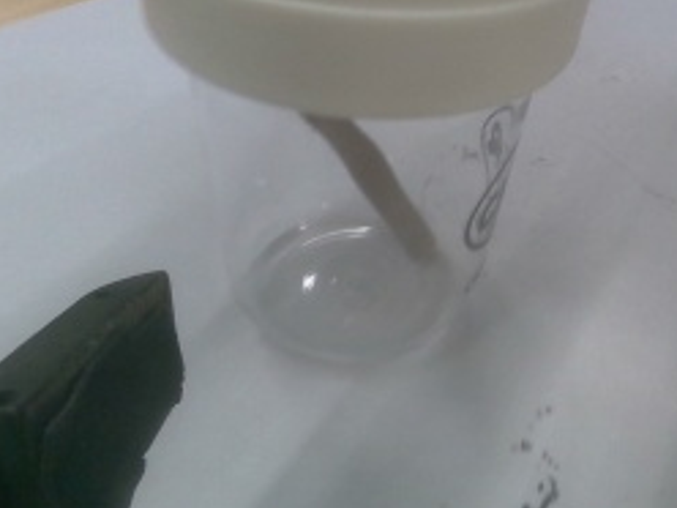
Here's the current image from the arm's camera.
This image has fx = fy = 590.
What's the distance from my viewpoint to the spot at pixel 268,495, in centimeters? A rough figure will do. 14 cm
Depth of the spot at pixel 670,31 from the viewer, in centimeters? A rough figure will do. 31 cm
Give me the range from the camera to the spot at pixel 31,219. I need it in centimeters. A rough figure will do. 20 cm
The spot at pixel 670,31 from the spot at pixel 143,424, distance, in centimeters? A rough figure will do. 34 cm
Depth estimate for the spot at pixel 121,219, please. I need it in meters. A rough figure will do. 0.20 m
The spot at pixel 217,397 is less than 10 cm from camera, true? no
